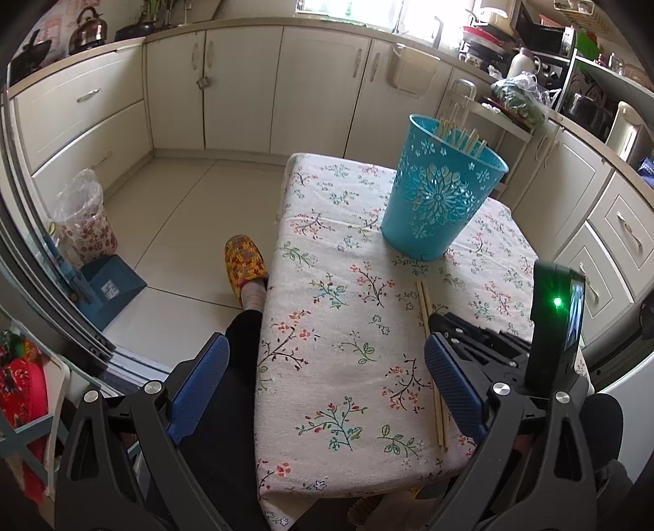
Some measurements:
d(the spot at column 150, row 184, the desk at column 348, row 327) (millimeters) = 1288
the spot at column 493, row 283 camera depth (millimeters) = 319
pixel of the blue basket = column 442, row 196
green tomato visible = No.
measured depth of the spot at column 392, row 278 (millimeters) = 290
